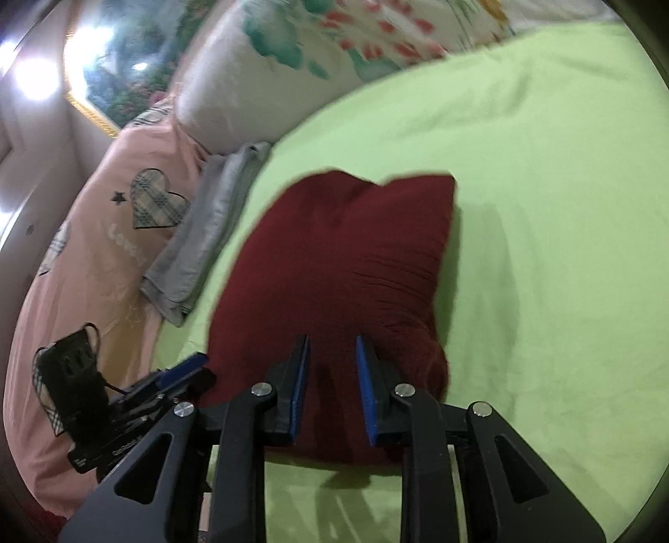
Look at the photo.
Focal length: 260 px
which nearer the spot at 381,275 or the spot at 197,397:
spot at 381,275
which nearer the spot at 295,257 or the spot at 479,330:
spot at 479,330
which nearer the spot at 356,452 or the sheet at pixel 543,209:
spot at 356,452
which nearer the spot at 185,283 or the spot at 364,118:
spot at 364,118
the sheet at pixel 543,209 to the spot at 381,275 dist (centimetres):
13.7
distance the spot at 479,330 to the spot at 364,118 (centimetres):
37.5
the spot at 356,452 ↔ the spot at 197,397 distance (centimetres):
13.8
